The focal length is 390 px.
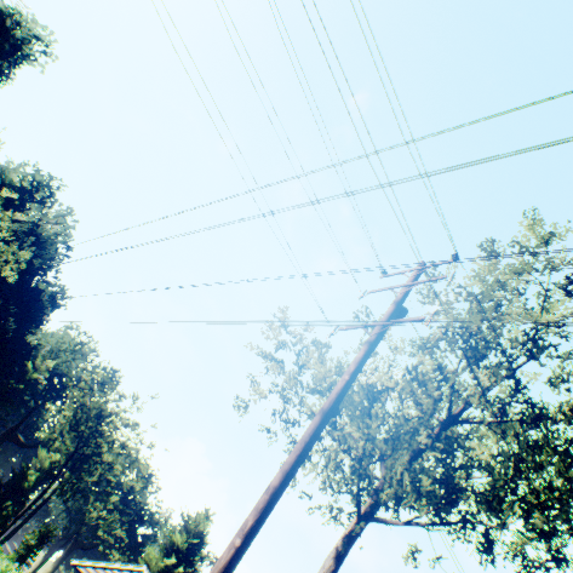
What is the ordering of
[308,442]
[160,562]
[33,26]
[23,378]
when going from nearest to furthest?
[308,442]
[33,26]
[160,562]
[23,378]

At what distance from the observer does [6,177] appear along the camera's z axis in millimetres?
62533

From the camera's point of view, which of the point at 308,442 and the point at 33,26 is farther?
the point at 33,26

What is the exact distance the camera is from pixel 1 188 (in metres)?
64.2

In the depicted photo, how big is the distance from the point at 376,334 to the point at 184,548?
7092 cm

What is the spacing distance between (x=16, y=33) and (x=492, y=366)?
205 ft

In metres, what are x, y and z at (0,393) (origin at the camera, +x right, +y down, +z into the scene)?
(-54.20, 19.95, 73.04)

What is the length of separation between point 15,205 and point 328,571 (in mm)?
74923

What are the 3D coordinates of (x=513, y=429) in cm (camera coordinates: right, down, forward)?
(913, 568, 1638)

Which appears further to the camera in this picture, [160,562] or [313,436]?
[160,562]

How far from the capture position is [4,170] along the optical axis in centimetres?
6208

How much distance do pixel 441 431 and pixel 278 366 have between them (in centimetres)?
1145

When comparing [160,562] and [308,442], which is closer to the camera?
[308,442]

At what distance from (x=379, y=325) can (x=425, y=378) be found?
603cm

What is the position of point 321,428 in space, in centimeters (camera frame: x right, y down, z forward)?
(56, 223, 636)

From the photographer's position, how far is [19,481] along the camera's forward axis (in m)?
67.7

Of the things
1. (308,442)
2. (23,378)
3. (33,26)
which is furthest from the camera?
(23,378)

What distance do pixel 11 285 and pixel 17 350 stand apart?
39.9ft

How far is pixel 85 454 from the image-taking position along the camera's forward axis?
5404 centimetres

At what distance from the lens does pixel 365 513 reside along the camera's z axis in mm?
14191

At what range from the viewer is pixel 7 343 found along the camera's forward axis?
54330 mm

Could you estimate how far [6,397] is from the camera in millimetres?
74696

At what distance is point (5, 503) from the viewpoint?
6430 cm
